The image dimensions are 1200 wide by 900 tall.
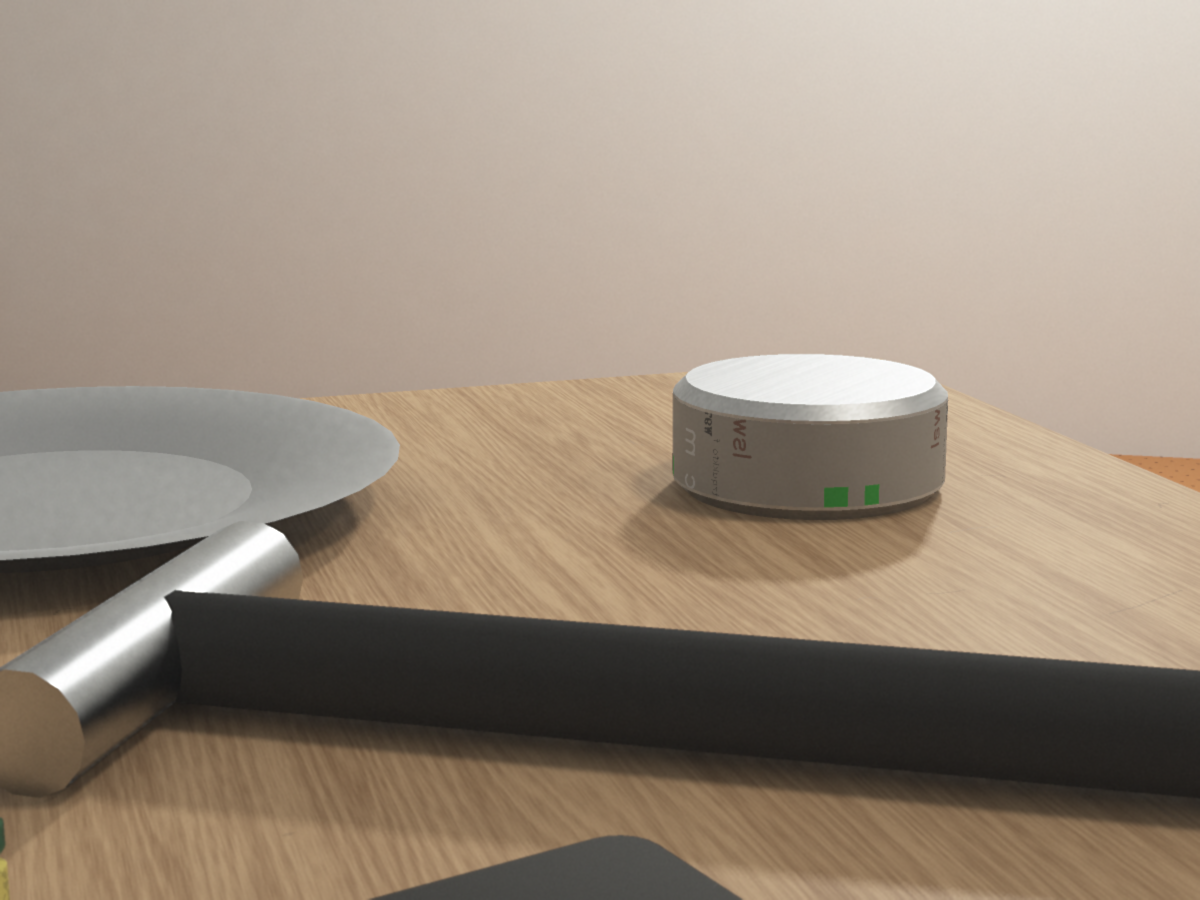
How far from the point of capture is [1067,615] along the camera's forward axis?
19.75 inches

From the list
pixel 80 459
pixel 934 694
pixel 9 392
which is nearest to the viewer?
pixel 934 694

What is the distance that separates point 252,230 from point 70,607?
3.389m

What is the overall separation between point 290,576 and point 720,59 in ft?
10.365

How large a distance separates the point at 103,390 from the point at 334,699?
307 mm

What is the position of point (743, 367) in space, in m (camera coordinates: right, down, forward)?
(0.046, -0.026, 0.634)

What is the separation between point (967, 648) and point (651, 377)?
1.085 feet

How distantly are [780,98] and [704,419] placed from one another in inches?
118.94

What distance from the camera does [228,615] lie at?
429 millimetres

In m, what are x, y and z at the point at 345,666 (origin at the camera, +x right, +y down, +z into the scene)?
(-0.054, 0.046, 0.419)

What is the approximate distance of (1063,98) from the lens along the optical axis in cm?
342.7

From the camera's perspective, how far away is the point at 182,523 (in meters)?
0.573

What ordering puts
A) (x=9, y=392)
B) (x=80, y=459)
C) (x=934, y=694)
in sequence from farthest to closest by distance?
(x=9, y=392), (x=80, y=459), (x=934, y=694)

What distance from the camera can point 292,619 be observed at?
0.426m

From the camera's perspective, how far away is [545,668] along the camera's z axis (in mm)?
409

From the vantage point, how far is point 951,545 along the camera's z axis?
1.845 ft

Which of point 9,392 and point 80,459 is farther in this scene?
point 9,392

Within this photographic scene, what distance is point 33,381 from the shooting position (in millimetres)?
4009

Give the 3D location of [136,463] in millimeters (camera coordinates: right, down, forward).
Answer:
(-150, 4, 642)

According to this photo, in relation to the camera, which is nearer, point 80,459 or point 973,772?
point 973,772

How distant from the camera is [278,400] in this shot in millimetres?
679

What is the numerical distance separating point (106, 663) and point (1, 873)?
4.18 inches
